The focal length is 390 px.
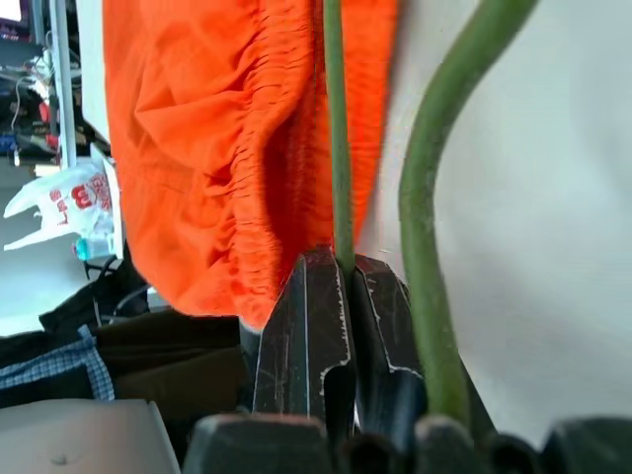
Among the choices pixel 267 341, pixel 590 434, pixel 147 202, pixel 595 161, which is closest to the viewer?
pixel 590 434

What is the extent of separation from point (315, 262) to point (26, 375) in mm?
709

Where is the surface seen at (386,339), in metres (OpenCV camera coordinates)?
(0.012, 0.016, 0.060)

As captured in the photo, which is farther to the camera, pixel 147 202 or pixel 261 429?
pixel 147 202

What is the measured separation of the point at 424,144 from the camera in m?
0.060

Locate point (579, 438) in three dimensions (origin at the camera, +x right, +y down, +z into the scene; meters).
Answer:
(0.031, 0.023, 0.045)

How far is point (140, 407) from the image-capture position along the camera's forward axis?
27.4 cm

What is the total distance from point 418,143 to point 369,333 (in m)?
0.031

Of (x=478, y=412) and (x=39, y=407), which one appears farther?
(x=39, y=407)

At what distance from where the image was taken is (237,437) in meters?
0.046

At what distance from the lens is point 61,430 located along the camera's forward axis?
24.0 cm

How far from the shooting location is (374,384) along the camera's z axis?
6.0 cm

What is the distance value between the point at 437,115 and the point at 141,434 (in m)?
0.278

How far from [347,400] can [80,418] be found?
26.5 cm

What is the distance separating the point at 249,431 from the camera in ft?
0.154

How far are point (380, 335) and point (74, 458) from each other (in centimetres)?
25.1

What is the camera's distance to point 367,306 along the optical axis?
67 mm

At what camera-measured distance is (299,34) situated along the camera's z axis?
0.385ft

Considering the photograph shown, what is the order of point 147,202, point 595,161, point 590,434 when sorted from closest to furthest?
point 590,434 < point 595,161 < point 147,202

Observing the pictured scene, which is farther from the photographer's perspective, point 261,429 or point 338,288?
point 338,288

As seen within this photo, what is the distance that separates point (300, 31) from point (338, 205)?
0.216ft

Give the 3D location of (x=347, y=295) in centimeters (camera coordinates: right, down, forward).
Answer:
(0.7, 1.1, 7.5)

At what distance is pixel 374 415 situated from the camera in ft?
0.201
